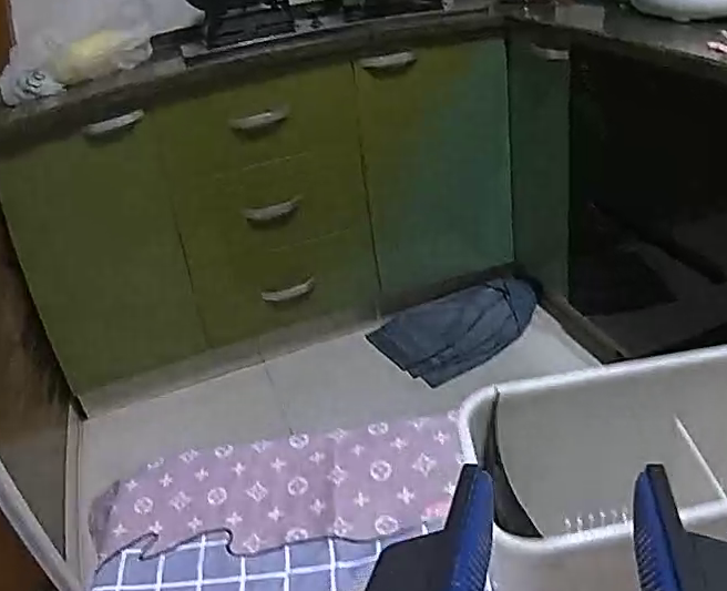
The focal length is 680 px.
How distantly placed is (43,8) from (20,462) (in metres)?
1.256

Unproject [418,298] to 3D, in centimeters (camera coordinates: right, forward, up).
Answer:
(15.4, 191.7, -0.9)

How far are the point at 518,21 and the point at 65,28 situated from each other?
4.225 feet

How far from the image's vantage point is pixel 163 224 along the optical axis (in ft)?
5.173

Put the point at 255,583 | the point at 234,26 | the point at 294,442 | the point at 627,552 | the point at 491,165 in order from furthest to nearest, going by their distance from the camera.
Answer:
the point at 491,165 → the point at 234,26 → the point at 294,442 → the point at 255,583 → the point at 627,552

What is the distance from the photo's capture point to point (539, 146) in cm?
161.7

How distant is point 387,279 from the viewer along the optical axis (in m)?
1.856

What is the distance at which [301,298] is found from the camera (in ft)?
5.884

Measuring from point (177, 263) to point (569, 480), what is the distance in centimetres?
152.5

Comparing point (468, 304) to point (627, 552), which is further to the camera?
point (468, 304)

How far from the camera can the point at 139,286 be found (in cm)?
163.2

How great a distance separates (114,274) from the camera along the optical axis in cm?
159.5

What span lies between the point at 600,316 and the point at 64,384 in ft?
4.661

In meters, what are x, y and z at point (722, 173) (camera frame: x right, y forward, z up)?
(0.595, 1.025, 0.215)

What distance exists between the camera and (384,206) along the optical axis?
5.703ft

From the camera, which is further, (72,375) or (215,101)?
(72,375)

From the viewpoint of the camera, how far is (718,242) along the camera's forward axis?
1084 mm

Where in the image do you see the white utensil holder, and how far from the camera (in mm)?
[712,471], 211 mm
